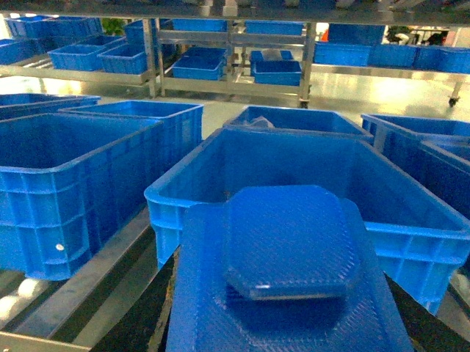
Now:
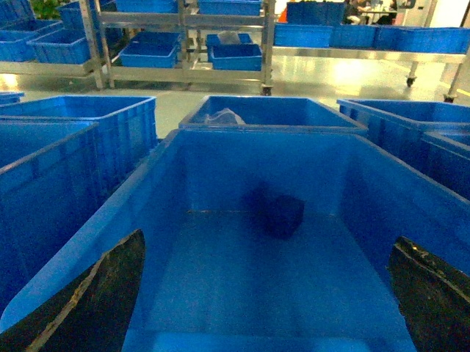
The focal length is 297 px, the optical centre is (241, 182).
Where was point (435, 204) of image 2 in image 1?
[398, 184]
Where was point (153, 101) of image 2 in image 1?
[201, 108]
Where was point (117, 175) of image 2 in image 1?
[170, 163]
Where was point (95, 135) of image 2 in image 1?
[160, 130]
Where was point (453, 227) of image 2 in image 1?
[405, 198]
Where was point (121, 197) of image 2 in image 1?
[187, 161]
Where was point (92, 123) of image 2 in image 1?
[159, 121]
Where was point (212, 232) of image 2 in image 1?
hidden
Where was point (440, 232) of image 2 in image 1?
[398, 203]
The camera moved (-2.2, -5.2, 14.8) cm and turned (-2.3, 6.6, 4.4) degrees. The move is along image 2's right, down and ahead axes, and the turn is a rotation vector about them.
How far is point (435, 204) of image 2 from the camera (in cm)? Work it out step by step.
Same point in image 1: (398, 184)
Lens distortion: small
Without the rotation = (398, 184) rotated by (2.3, -6.6, -4.4) degrees = (356, 162)
Shift in x = 356 - 435 = -79 px
Pixels from centre = 356 - 241 = 115 px
Depth = (focal length · move right - pixels from centre · move ahead) / shift = (297 · (-2.2) - 115 · 14.8) / (-79) = (-653.4 - 1702) / (-79) = -2355.4 / (-79) = 29.8 cm
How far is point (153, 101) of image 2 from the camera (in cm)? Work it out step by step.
Same point in image 1: (201, 108)
Lens distortion: small
Without the rotation = (201, 108) rotated by (2.3, -6.6, -4.4) degrees = (159, 98)
Shift in x = 159 - 153 = 6 px, too small to triangulate
Depth by eye ≈ 93.0 cm
